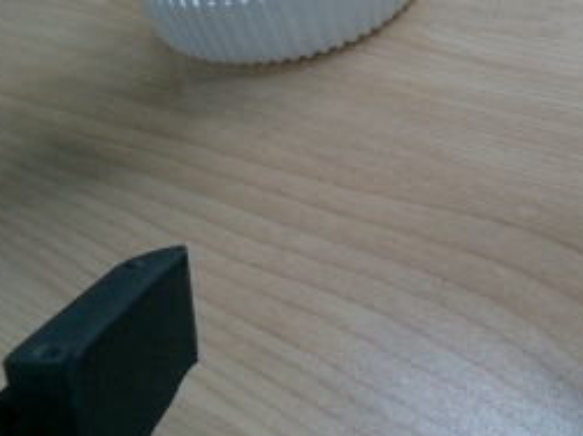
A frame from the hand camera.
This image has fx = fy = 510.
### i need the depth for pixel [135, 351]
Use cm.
7.8 centimetres

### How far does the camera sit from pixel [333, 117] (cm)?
20.0 centimetres

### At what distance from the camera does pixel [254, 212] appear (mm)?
177 millimetres

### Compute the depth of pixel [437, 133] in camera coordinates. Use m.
0.176 metres

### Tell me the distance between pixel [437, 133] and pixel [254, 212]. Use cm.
7.0 centimetres

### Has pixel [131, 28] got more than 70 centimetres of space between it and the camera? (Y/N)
N

